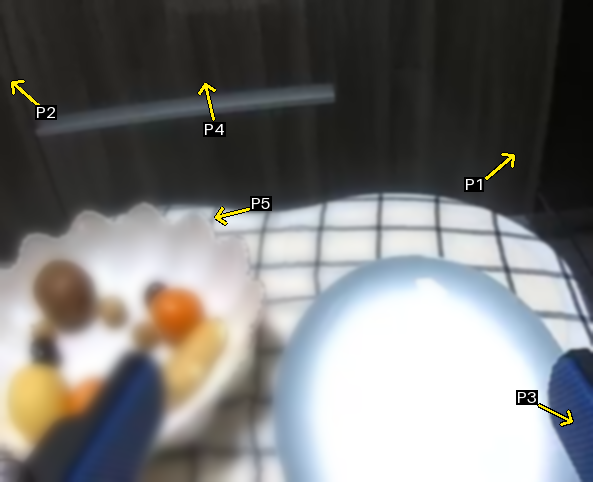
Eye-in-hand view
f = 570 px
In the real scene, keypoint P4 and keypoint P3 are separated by 37.9 inches, point to point.
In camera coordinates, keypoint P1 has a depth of 42.4 inches.
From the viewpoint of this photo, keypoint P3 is 3.8 inches away.
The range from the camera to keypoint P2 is 37.7 inches.
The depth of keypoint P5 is 25.2 inches.
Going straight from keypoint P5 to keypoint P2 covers 24.4 inches.
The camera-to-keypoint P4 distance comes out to 38.6 inches.
